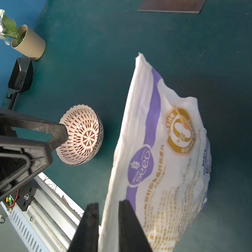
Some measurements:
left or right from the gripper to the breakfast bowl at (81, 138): Left
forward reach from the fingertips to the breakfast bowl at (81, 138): 25.7 cm
